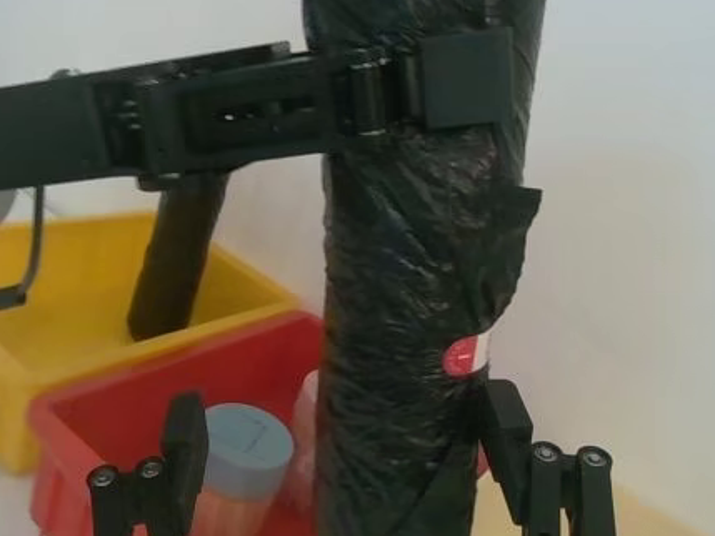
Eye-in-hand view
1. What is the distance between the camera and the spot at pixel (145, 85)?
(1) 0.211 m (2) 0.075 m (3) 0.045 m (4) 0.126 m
(4)
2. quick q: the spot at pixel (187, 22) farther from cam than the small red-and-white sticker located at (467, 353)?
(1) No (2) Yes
(2)
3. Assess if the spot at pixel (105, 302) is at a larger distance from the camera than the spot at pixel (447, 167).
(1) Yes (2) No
(1)
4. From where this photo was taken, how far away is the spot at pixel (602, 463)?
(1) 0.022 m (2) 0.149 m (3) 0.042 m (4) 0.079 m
(2)
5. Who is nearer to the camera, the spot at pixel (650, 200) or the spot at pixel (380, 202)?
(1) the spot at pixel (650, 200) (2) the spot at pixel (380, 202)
(2)
